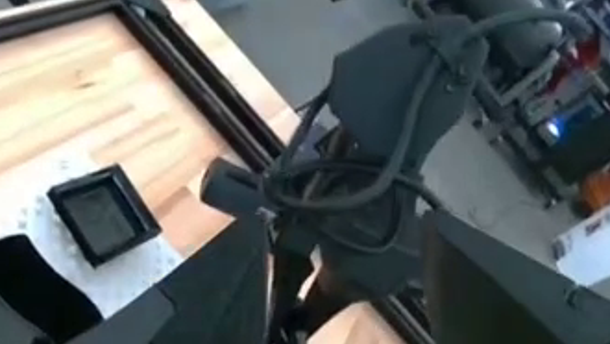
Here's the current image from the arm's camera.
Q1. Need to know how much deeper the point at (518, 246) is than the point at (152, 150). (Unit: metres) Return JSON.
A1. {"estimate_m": 2.653}

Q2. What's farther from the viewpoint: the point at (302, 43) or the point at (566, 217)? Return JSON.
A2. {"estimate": "point at (566, 217)"}

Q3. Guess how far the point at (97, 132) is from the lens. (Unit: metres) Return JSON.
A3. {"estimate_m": 0.665}

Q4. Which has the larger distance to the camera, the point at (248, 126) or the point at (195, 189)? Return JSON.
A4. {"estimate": "point at (248, 126)"}

